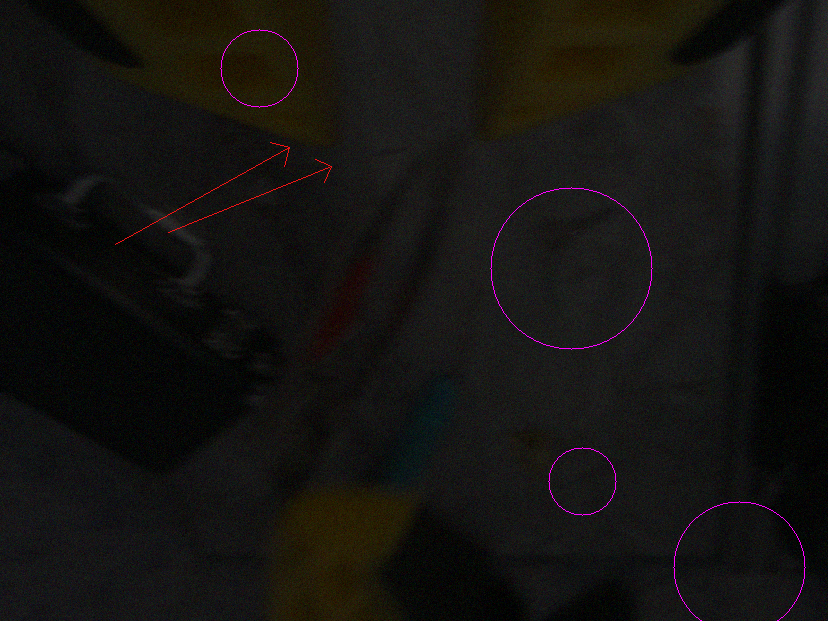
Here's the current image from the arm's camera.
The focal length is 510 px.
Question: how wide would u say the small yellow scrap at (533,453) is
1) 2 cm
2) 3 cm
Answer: 2

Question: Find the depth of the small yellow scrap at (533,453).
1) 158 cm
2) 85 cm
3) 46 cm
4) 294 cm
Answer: 3

